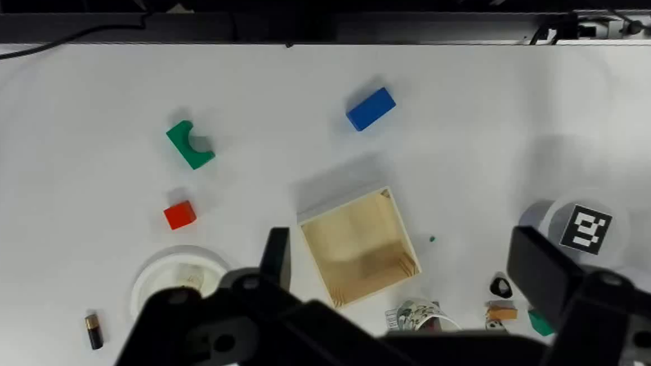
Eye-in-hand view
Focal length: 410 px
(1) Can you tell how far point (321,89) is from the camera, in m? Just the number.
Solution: 0.577
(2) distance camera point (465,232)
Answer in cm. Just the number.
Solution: 61.9
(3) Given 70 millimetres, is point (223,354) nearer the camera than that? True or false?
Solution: False.
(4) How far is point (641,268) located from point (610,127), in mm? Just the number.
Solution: 232
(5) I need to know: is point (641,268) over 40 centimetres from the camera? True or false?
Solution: True.
